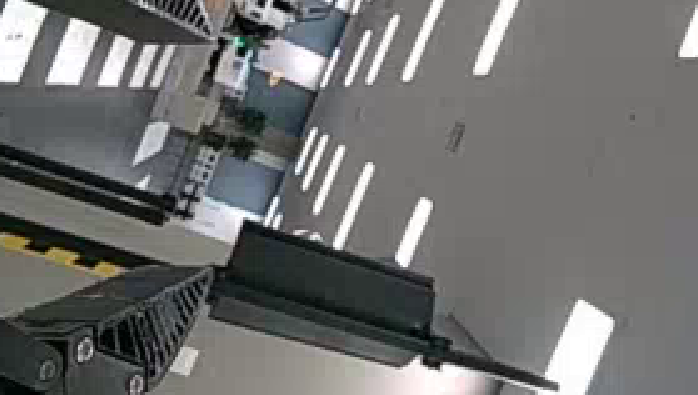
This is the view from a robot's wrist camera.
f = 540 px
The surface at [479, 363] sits 1.85 m from the camera.
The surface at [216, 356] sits 2.40 m from the camera.
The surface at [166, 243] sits 2.50 m from the camera.
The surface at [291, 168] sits 9.86 m from the camera.
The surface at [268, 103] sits 9.64 m from the camera.
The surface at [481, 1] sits 4.84 m from the camera.
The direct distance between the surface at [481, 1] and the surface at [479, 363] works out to 3.92 m.
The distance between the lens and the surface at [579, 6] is 3.18 m.
